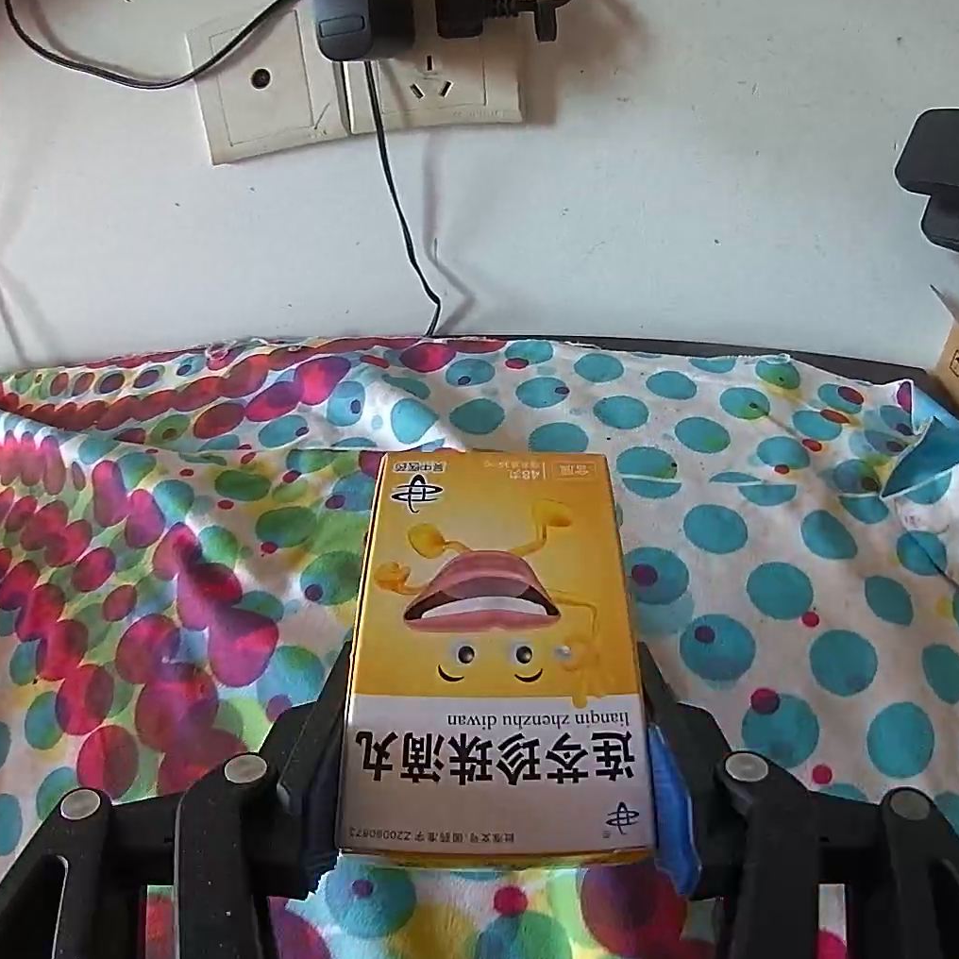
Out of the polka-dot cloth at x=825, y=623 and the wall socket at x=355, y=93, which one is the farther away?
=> wall socket
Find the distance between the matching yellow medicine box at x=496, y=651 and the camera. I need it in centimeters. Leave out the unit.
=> 9.8
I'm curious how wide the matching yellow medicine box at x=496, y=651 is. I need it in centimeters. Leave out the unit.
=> 5.0
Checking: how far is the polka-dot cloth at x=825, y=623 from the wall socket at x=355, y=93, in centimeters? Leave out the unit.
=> 29.7
